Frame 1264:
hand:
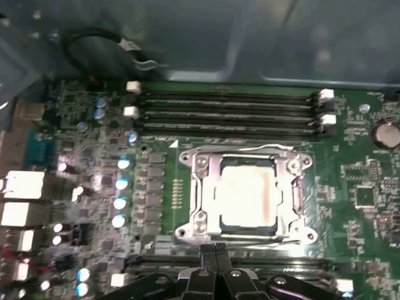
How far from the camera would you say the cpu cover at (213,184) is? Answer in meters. The camera is 0.188 m from the cpu cover at (213,184).
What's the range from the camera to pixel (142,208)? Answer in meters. The camera is 0.188 m from pixel (142,208).
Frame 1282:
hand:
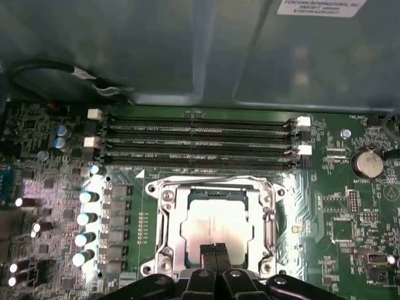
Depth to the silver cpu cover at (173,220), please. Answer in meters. Around 0.177 m.
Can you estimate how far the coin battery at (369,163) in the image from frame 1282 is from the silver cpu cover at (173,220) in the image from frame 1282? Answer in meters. Roughly 0.149 m in a straight line.
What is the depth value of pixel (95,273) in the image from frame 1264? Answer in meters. That's 0.178 m.
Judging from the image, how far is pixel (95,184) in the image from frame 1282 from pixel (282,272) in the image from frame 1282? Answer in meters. About 0.146 m apart.
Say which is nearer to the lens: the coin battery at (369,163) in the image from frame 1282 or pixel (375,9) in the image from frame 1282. Pixel (375,9) in the image from frame 1282 is closer.
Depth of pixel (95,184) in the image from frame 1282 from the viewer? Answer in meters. It's about 0.186 m away.
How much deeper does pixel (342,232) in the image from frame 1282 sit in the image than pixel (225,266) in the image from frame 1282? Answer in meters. Depth difference is 0.055 m.
